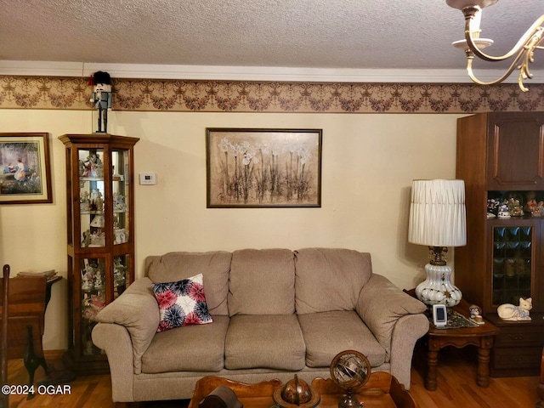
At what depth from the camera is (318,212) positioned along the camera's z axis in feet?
11.5

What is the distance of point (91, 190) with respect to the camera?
10.1ft

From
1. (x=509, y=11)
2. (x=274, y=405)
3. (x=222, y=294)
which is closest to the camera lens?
(x=274, y=405)

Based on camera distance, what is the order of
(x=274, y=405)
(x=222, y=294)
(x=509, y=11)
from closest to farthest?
(x=274, y=405) → (x=509, y=11) → (x=222, y=294)

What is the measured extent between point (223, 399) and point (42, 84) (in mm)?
2930

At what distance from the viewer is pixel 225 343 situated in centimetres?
256

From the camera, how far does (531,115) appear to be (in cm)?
302

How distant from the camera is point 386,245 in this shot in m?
3.54

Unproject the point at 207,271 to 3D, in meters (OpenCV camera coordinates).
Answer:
(-0.51, 0.53, 3.11)

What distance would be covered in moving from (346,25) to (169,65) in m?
1.56

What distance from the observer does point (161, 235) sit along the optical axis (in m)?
3.42

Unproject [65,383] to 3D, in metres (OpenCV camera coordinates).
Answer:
(-1.52, 1.33, 2.90)

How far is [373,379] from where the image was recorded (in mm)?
2047

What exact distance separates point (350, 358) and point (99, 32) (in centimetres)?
251

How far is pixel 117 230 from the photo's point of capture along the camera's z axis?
125 inches

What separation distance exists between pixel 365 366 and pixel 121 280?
218 centimetres

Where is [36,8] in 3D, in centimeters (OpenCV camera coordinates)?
(-132, -110, 221)

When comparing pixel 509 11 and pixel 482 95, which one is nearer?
pixel 509 11

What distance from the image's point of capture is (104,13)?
7.49 ft

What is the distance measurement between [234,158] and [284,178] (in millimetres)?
472

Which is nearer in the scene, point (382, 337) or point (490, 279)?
point (382, 337)

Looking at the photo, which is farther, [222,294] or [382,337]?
[222,294]

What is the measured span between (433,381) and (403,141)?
1949 millimetres
